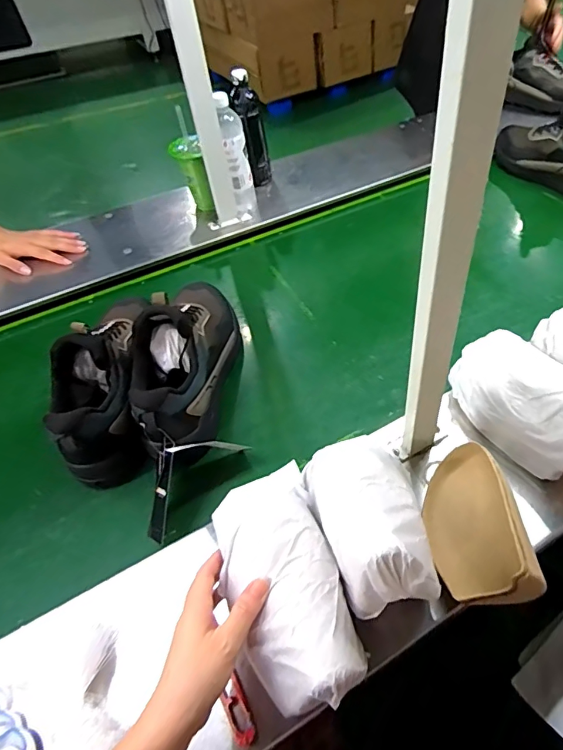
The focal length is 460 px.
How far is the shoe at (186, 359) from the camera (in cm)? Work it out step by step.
Edges: (188, 284), (180, 446)
Actual size across the view ≈ 23.9 cm
Size in the image = sqrt((188 - 180)^2 + (446 - 284)^2) = 162 px
Distance = focal length * actual size / size in the image = 460 * 23.9 / 162 = 67.9 cm
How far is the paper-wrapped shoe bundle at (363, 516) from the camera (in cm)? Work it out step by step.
Edges: (343, 440), (405, 601)
Actual size across the view ≈ 16.9 cm
Size in the image = sqrt((405 - 343)^2 + (601 - 440)^2) = 173 px
Distance = focal length * actual size / size in the image = 460 * 16.9 / 173 = 44.9 cm
